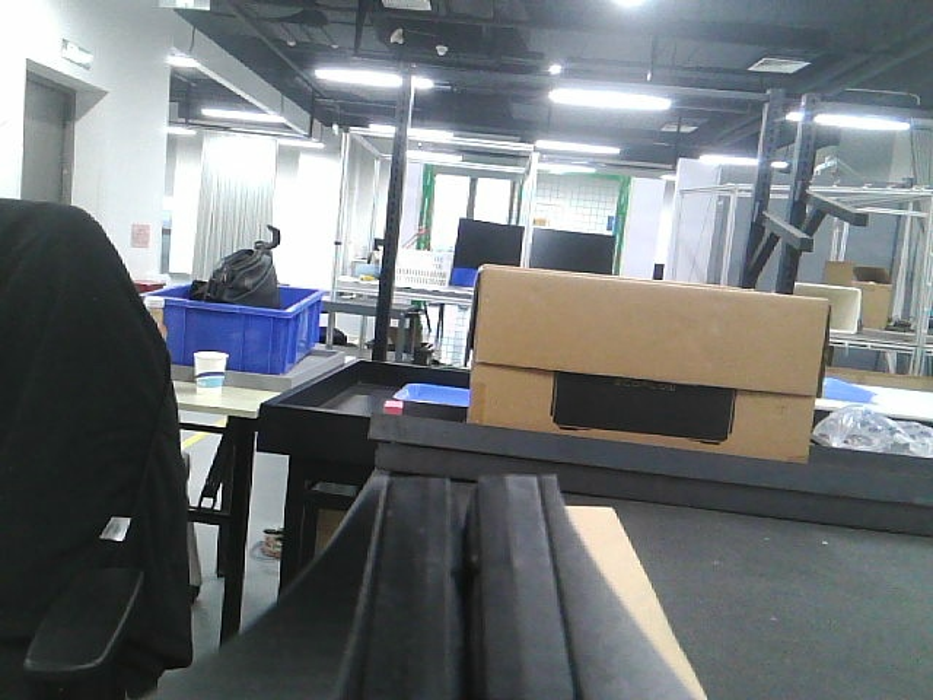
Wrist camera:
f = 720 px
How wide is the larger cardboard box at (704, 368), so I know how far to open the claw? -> About 8.8 in
